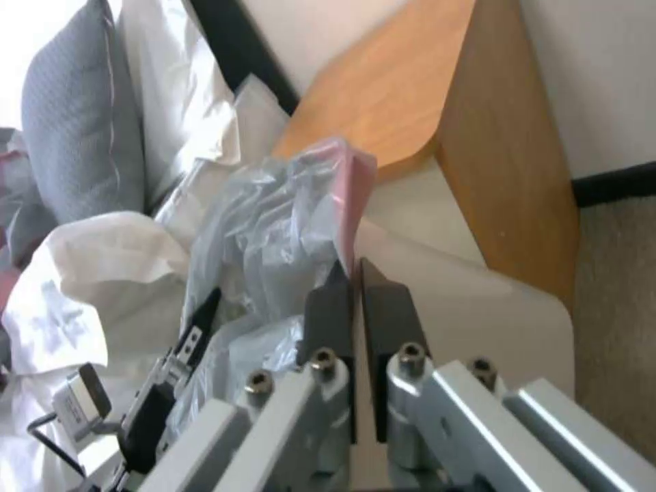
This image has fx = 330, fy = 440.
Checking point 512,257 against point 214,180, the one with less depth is point 512,257.
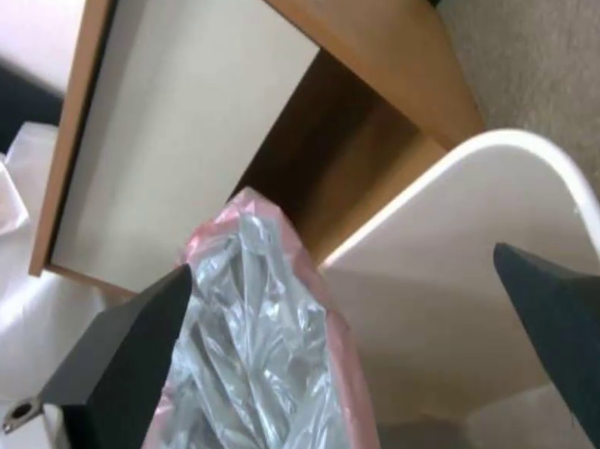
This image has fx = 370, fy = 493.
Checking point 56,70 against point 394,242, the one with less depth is point 394,242.
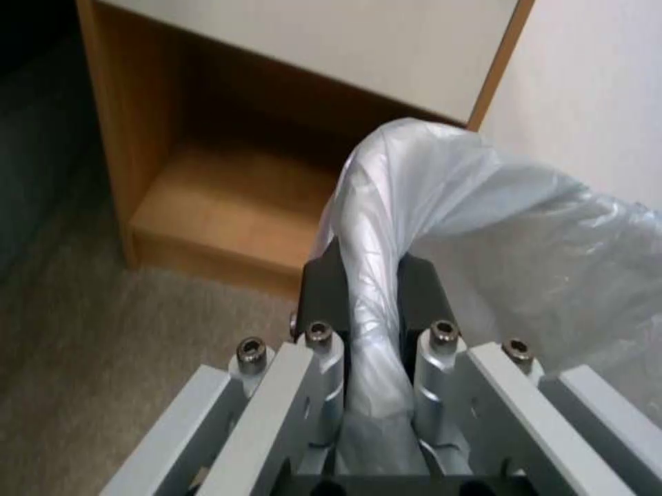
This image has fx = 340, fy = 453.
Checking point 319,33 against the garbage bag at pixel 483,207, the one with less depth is the garbage bag at pixel 483,207.
